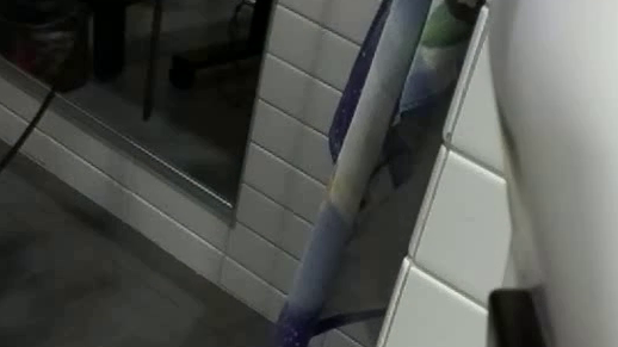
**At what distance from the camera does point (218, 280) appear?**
Approx. 5.1 feet.

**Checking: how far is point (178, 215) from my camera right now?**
Approx. 5.1 feet.

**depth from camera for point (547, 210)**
Approx. 0.4 feet.

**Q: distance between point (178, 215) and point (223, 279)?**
Approx. 0.5 feet.

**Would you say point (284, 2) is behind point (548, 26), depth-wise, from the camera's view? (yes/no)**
Yes.

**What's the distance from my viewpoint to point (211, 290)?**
Approx. 5.0 feet.

